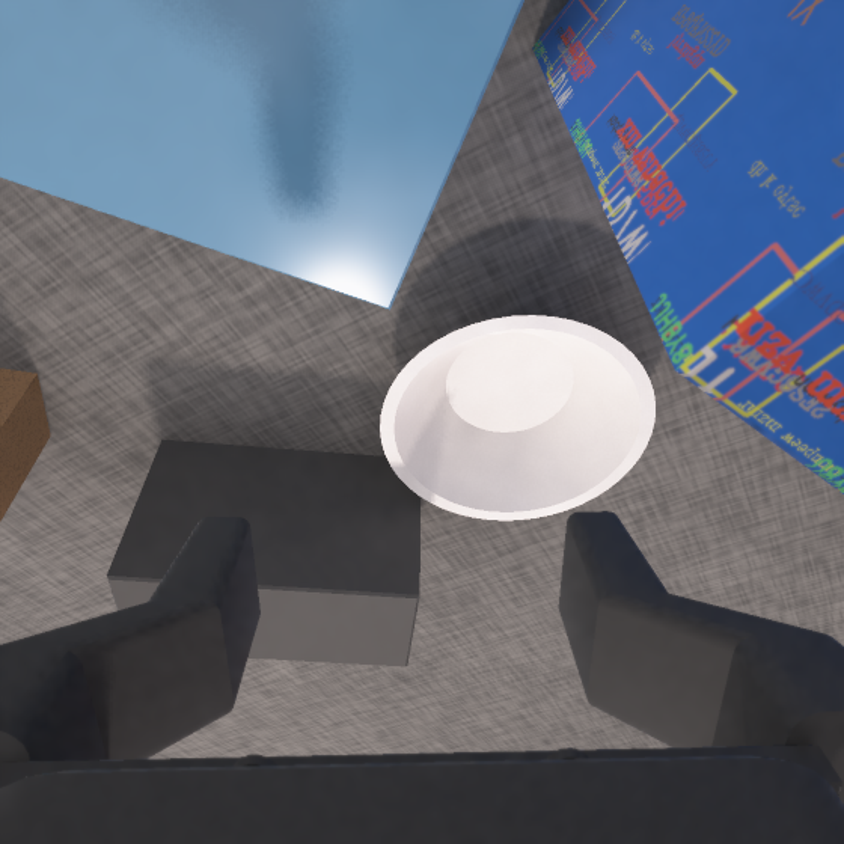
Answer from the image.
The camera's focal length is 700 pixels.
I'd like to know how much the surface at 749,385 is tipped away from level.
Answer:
around 0 degrees
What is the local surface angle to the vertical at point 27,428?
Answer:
around 0 degrees
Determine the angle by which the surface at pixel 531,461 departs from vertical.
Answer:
around 36 degrees
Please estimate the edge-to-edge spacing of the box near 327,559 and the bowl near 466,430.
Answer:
around 0.4 cm
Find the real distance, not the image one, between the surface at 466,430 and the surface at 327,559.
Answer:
around 6.3 cm
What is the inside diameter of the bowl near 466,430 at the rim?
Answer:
around 7.3 cm
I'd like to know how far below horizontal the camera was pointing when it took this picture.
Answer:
around 49 degrees
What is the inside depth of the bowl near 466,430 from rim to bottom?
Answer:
around 2.2 cm
